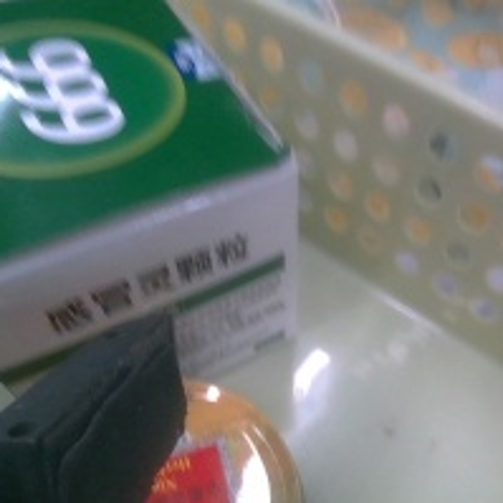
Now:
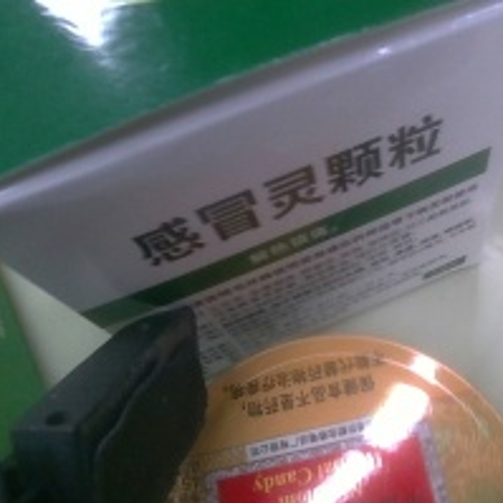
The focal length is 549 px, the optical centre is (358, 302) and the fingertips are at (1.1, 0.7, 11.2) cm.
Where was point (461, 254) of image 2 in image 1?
[279, 328]
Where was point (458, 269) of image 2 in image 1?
[281, 343]
